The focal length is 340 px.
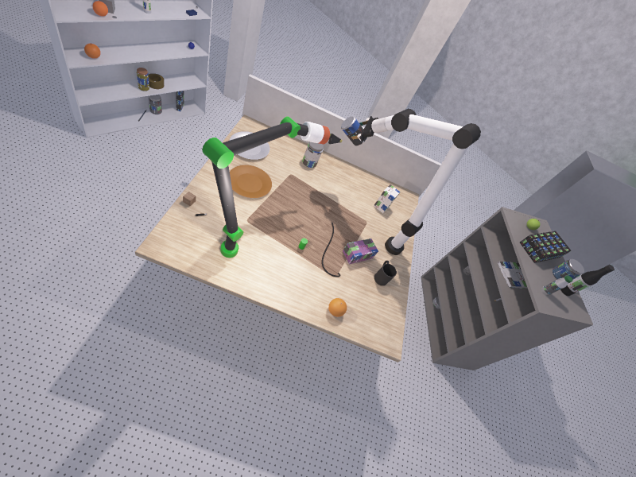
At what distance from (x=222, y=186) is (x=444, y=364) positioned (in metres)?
1.88

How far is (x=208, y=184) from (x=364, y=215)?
76.7cm

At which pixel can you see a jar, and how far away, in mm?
(312,154), 1714 mm

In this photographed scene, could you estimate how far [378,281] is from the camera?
1491 mm

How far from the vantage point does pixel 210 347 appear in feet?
5.85

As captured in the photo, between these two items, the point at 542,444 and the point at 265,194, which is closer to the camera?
the point at 265,194

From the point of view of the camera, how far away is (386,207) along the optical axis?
1.74 m

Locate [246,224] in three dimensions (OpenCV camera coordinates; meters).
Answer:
(-0.308, -0.060, 1.460)

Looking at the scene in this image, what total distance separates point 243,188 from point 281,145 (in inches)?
15.88

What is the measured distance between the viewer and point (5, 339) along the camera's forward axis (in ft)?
5.01

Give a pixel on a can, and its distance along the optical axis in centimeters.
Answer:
(352, 129), 144.0 centimeters

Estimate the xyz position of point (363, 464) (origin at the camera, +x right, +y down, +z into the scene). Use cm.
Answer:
(23.0, 114.0, 169.9)

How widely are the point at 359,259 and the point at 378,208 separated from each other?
15.13 inches

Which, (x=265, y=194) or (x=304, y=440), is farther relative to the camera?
(x=304, y=440)

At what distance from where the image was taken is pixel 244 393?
171.2 centimetres

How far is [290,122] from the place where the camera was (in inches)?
47.28

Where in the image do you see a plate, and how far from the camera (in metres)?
(250, 181), 1.599 metres

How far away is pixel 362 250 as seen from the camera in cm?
149.1

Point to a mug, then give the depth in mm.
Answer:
[381, 275], 1460 mm

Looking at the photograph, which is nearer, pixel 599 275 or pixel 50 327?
pixel 599 275

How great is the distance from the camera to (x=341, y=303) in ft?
4.26
